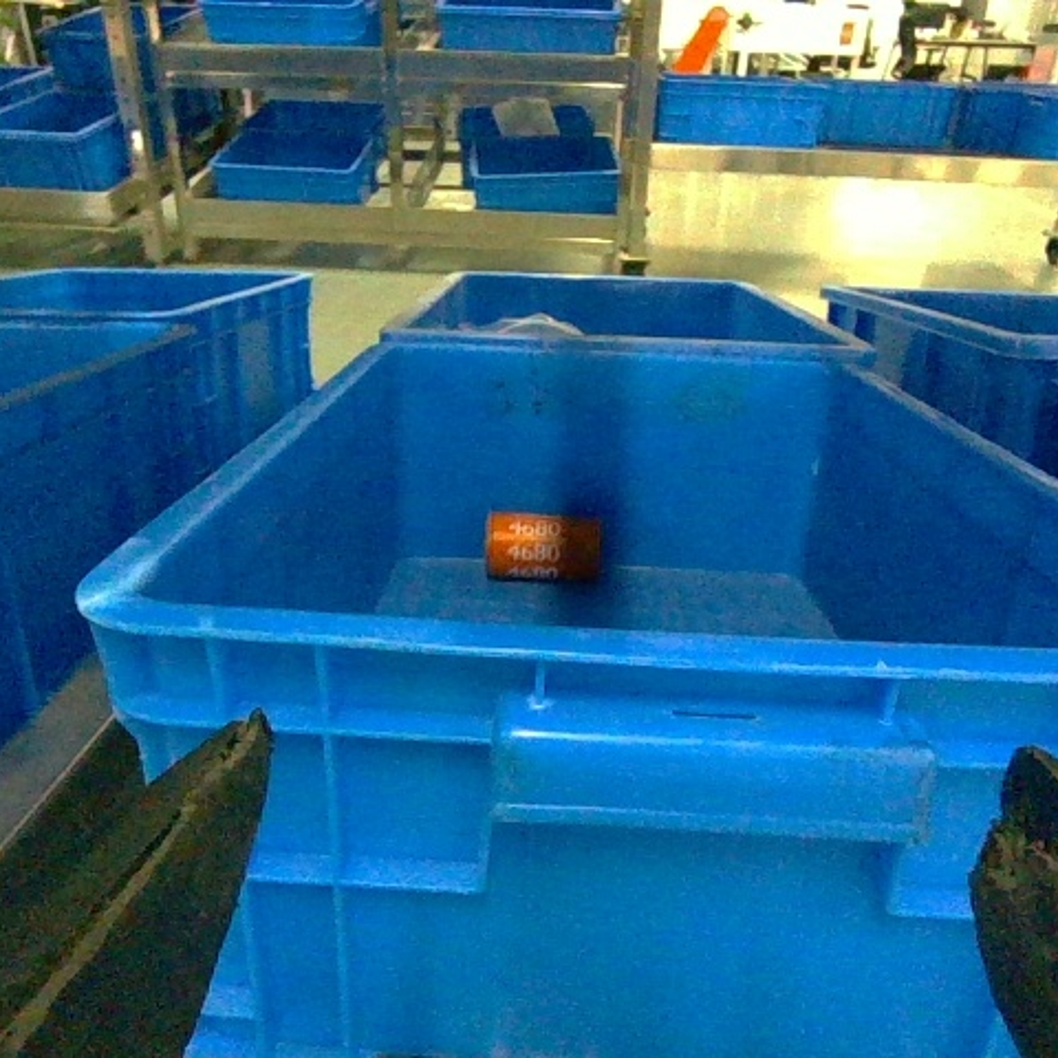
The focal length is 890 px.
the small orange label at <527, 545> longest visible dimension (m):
0.078
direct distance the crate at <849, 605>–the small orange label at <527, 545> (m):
0.209
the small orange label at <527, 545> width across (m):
0.044
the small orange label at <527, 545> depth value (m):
0.603
